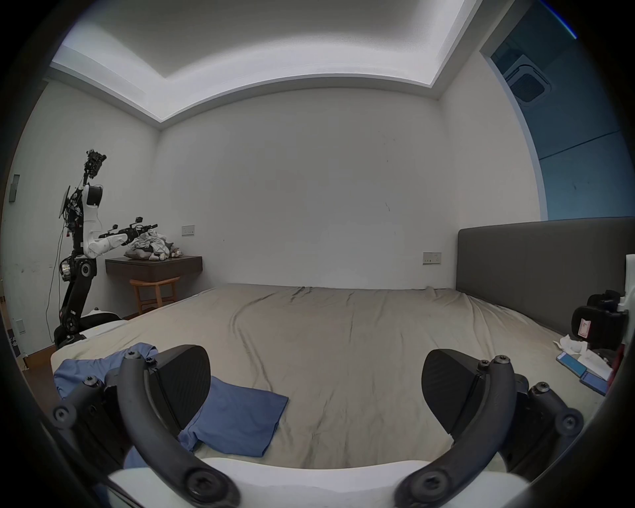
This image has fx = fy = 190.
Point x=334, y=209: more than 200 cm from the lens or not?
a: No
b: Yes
a
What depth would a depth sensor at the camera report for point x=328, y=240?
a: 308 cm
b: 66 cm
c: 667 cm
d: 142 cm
d
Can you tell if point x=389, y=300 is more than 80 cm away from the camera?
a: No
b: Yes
b
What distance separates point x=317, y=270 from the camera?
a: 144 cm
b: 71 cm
a
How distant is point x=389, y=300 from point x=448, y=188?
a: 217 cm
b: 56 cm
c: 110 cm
c
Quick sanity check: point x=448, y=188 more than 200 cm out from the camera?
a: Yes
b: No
b
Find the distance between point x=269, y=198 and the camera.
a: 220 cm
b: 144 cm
b
